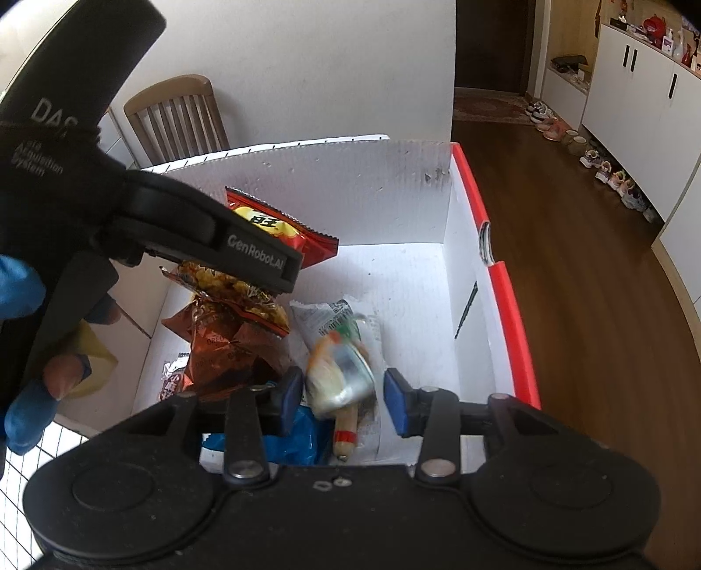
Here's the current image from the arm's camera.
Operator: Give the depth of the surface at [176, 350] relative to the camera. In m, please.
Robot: 0.261
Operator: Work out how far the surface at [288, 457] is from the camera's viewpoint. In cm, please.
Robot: 16.1
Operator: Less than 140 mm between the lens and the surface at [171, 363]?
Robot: no
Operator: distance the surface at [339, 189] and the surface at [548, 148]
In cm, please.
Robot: 216.1
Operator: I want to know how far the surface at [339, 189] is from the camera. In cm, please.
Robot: 25.3
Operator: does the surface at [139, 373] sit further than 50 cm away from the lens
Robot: no
